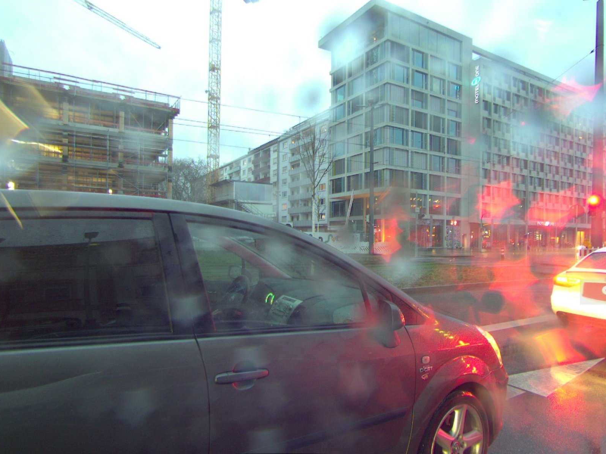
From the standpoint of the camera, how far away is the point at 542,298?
586cm

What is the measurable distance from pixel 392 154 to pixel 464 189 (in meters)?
17.5

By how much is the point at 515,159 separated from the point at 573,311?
76.1 m

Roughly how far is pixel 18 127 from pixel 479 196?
215 ft

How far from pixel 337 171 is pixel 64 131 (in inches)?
1621

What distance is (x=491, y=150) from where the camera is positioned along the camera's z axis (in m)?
66.7

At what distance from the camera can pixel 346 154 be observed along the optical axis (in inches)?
2488

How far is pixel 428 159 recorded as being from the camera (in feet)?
200

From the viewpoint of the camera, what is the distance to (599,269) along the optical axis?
544 cm

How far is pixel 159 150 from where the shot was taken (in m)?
49.4

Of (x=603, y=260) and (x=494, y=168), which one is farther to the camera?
(x=494, y=168)

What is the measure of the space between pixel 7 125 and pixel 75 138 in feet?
22.5

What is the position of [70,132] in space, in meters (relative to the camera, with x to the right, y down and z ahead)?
(-25.62, -10.01, 39.87)

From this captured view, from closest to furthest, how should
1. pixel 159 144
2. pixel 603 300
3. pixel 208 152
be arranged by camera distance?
1. pixel 603 300
2. pixel 159 144
3. pixel 208 152

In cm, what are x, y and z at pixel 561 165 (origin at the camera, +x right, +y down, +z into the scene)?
(5374, -1234, 8072)

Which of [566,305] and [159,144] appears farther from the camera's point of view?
[159,144]

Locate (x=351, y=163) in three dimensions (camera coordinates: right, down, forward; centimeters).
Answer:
(794, -1009, 6242)

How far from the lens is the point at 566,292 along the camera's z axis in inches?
225

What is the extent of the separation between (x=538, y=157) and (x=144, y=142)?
72.0 metres

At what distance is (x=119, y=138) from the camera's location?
40.6 meters

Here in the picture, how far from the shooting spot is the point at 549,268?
592 cm

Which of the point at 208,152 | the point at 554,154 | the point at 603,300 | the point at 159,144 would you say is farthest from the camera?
the point at 554,154

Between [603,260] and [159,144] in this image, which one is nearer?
[603,260]
